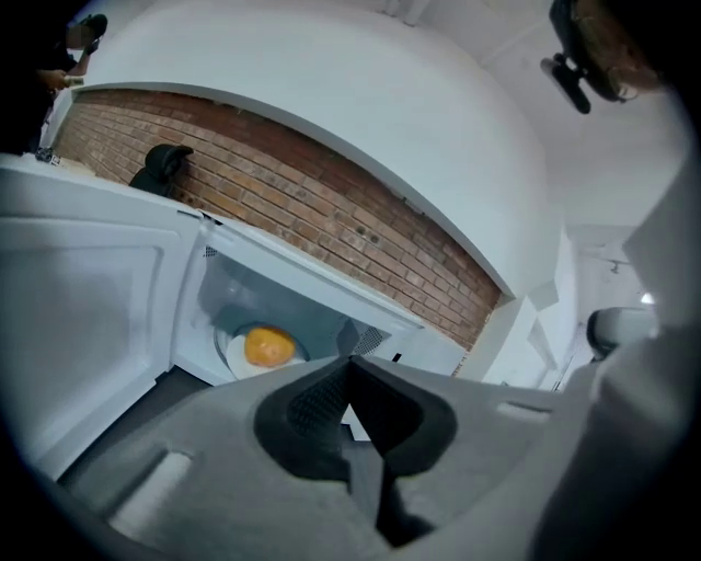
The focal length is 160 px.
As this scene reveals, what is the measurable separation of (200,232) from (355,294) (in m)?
0.20

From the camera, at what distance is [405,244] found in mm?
767

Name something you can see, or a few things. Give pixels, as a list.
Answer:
- orange food (268, 346)

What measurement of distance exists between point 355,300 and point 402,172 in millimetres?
591

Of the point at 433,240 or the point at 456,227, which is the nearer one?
the point at 456,227

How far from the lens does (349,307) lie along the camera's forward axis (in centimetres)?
21.8

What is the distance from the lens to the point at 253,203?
0.59m

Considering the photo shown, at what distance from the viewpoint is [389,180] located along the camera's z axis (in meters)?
0.62

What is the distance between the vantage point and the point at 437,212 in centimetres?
64.4

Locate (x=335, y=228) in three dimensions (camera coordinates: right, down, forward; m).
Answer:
(-0.062, -0.204, 0.682)

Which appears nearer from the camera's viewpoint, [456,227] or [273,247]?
[273,247]

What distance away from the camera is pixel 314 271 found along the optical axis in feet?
0.65

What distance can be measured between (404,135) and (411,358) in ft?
2.57

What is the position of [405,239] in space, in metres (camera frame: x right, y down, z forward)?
(0.267, -0.179, 0.762)

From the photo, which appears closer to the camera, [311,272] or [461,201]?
[311,272]

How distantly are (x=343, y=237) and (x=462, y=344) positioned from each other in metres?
1.09

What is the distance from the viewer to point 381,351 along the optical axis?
250 millimetres

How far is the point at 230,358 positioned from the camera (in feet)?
0.73
